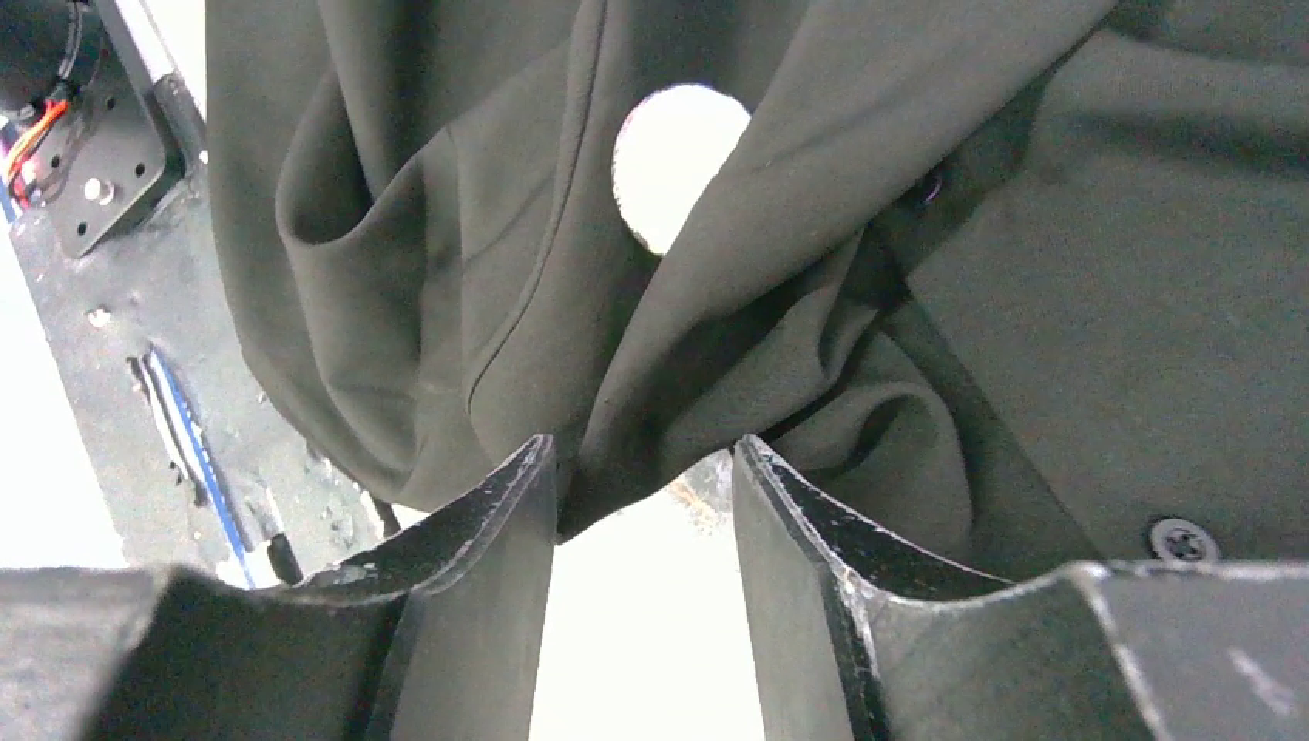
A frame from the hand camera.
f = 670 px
(1) Judging by the image, how wide do you think the brooch seen at [675, 162] is? Answer in a sentence.
Solution: The breadth of the brooch seen at [675, 162] is about 0.025 meters.
(2) how long the brooch seen at [675, 162] in real life
Answer in a sentence.
Solution: Based on the photo, the length of the brooch seen at [675, 162] is estimated at 0.037 meters.
(3) Say the depth of the brooch seen at [675, 162]. Answer in a sentence.
Solution: The brooch seen at [675, 162] has a depth from the camera of 0.152 meters.
